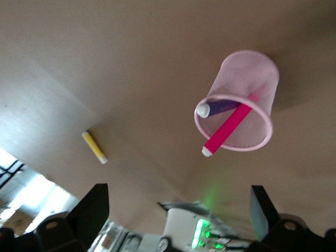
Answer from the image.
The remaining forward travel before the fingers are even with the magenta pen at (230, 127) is 9.5 centimeters.
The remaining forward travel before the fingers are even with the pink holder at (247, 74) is 13.2 centimeters.
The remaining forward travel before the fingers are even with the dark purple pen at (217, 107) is 8.7 centimeters.
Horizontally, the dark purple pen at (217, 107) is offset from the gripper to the right.
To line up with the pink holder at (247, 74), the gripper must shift right.
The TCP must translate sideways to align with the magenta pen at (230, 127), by 4.5 centimeters to the right.
